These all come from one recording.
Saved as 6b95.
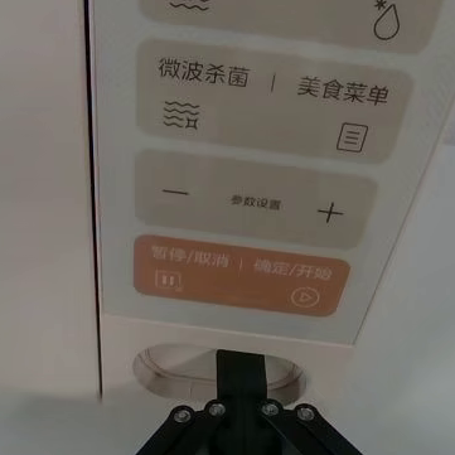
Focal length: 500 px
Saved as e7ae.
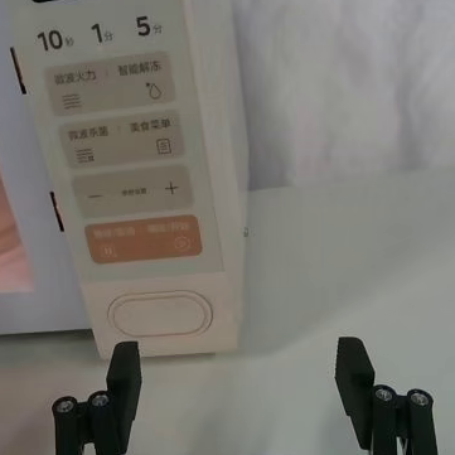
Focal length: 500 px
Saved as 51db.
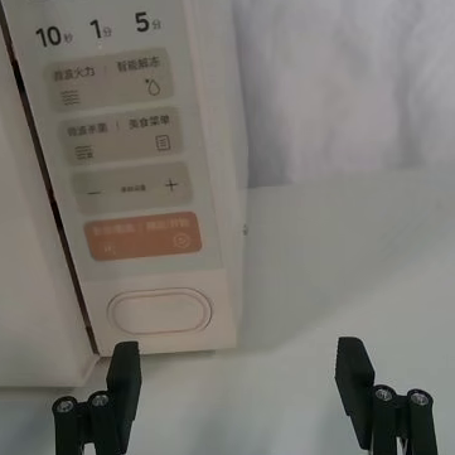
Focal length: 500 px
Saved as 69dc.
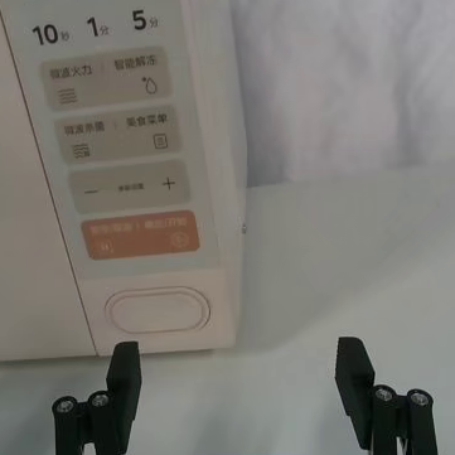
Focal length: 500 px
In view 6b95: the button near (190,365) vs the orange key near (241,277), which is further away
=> I'd go with the button.
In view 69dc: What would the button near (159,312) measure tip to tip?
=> About 54 mm, I think.
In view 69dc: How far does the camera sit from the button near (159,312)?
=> The button near (159,312) sits about 266 mm away.
